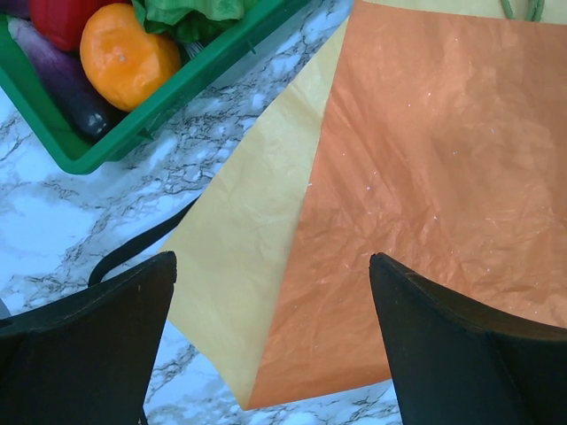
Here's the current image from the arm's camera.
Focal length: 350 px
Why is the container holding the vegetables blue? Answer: It's actually green.
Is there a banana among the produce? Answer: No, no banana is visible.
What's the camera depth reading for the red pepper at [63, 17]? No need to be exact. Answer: Approximately 28 centimetres
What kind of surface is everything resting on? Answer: Things are resting on a white surface with grey marble-like veining.
